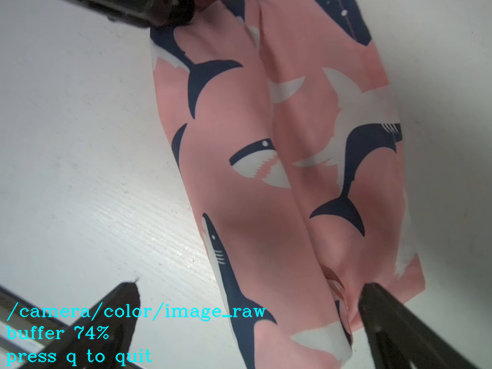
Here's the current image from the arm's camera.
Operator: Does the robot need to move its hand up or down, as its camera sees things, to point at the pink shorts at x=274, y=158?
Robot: up
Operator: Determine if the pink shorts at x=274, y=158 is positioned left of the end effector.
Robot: Nope
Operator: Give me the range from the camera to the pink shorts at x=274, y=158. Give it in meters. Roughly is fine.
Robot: 0.14
